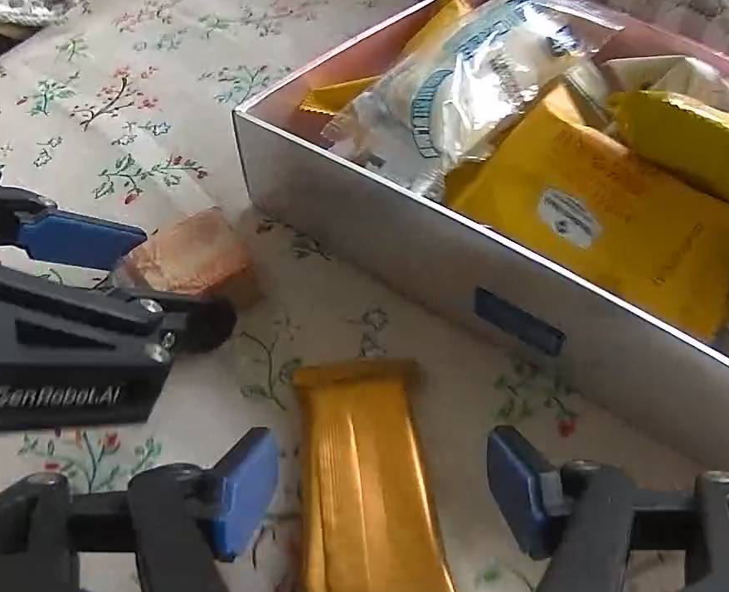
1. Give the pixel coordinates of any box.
x=386, y=240
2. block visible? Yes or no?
yes
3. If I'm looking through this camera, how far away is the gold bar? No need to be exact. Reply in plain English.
About 15 centimeters.
